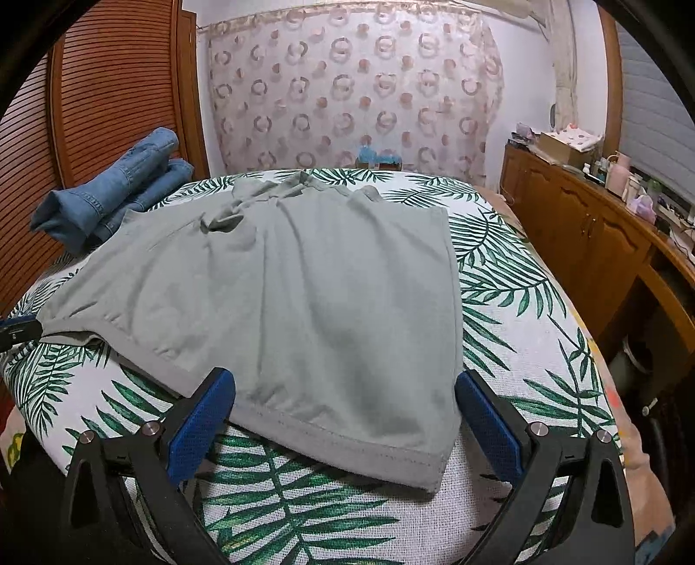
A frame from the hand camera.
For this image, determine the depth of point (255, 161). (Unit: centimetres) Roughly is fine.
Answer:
217
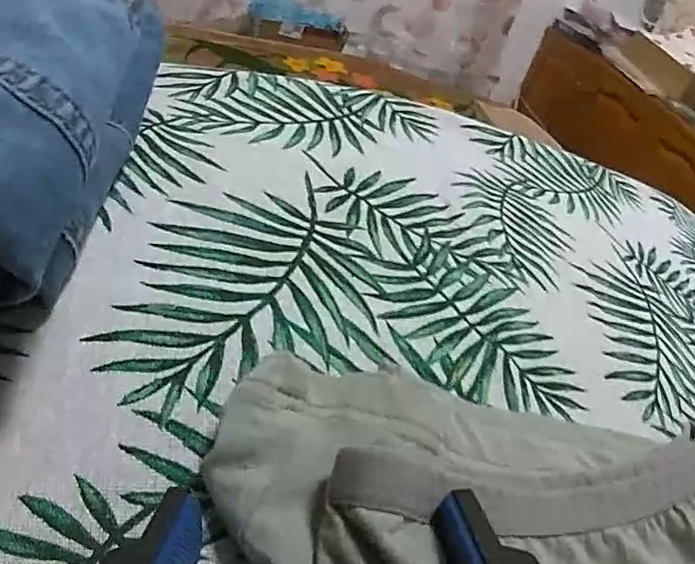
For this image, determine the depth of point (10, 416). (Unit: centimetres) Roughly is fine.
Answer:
13
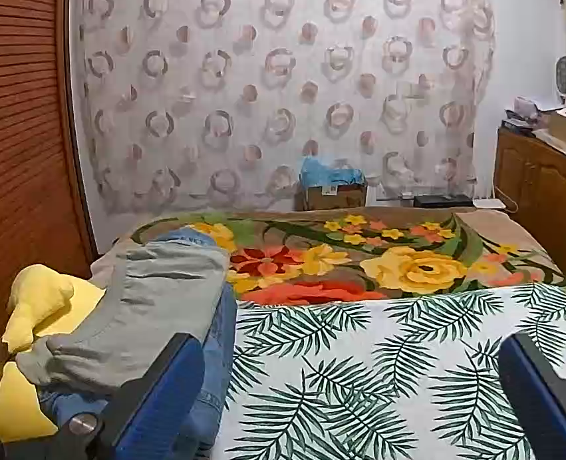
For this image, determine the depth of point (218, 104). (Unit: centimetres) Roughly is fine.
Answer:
222
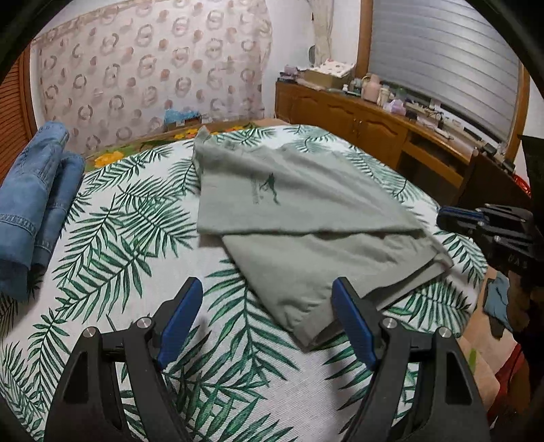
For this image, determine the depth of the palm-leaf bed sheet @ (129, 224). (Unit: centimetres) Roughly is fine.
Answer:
21
